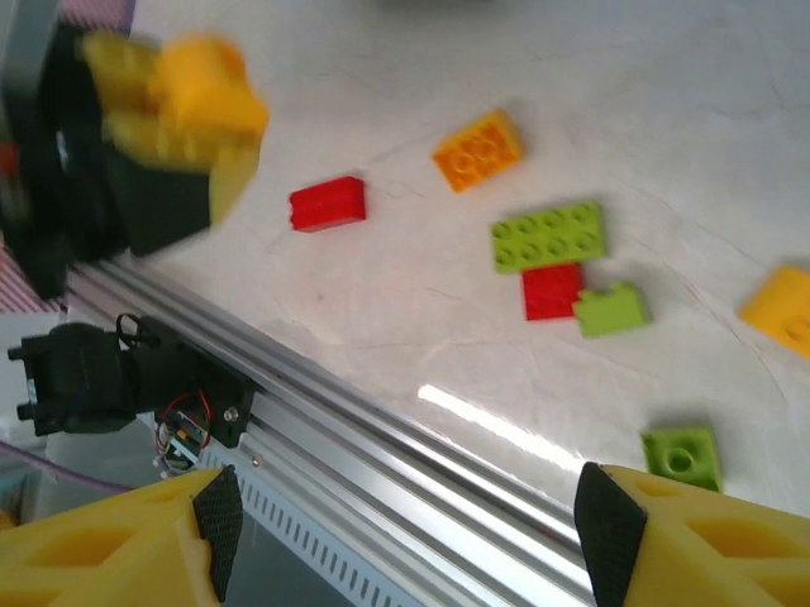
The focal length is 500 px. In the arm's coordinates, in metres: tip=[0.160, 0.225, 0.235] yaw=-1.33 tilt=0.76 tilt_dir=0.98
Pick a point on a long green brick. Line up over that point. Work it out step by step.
Long green brick: pixel (547, 237)
Spot straight below the gripper: (620, 390)
Gap right in the image ≈ -0.032 m
Gap up in the image ≈ 0.088 m
Image right, in the arm's axes = (cos(yaw), sin(yaw)) = (cos(-1.33), sin(-1.33)) = (0.238, -0.971)
Image up, in the arm's axes = (-sin(yaw), cos(yaw)) = (0.971, 0.238)
Move = gap right × image right + gap up × image up = -0.032 × (0.238, -0.971) + 0.088 × (0.971, 0.238) = (0.078, 0.052) m
Goal = tip + move = (0.160, 0.225) + (0.078, 0.052) = (0.238, 0.277) m
Distance to move = √(0.078² + 0.052²) = 0.094 m
Lined up before moving (within 0.02 m)? 0.094 ≥ 0.02, so no
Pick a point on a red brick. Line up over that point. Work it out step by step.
Red brick: pixel (327, 202)
Spot straight below the gripper: (620, 390)
Gap right in the image ≈ -0.201 m
Gap up in the image ≈ 0.137 m
Image right, in the arm's axes = (cos(yaw), sin(yaw)) = (cos(-1.33), sin(-1.33)) = (0.238, -0.971)
Image up, in the arm's axes = (-sin(yaw), cos(yaw)) = (0.971, 0.238)
Move = gap right × image right + gap up × image up = -0.201 × (0.238, -0.971) + 0.137 × (0.971, 0.238) = (0.085, 0.228) m
Goal = tip + move = (0.160, 0.225) + (0.085, 0.228) = (0.245, 0.453) m
Distance to move = √(0.085² + 0.228²) = 0.243 m
Lined up before moving (within 0.02 m)? 0.243 ≥ 0.02, so no
